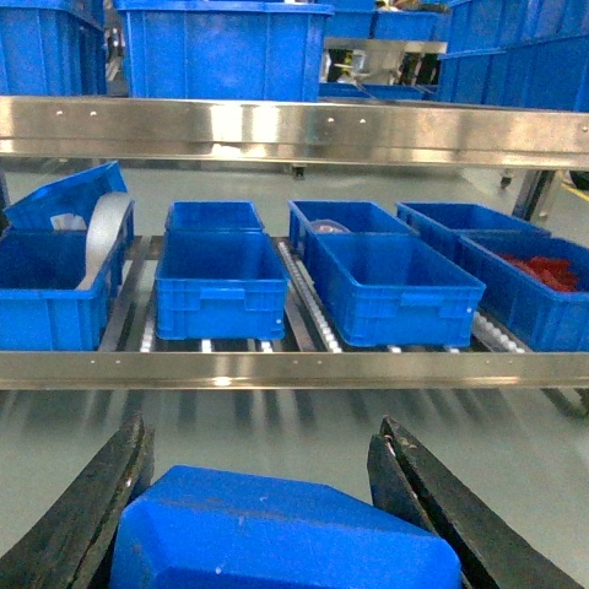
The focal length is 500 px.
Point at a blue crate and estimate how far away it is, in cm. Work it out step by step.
Location: (221, 281)
Opposite edges: (157, 285), (287, 285)
Span in pixels = 287 − 157 = 130 px
Actual span ≈ 30.4 cm
Depth = focal length × actual span ÷ span in pixels = 500 × 30.4 ÷ 130 = 116.9 cm
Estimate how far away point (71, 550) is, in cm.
6.6
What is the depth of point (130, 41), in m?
0.797
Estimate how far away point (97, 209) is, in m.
1.492
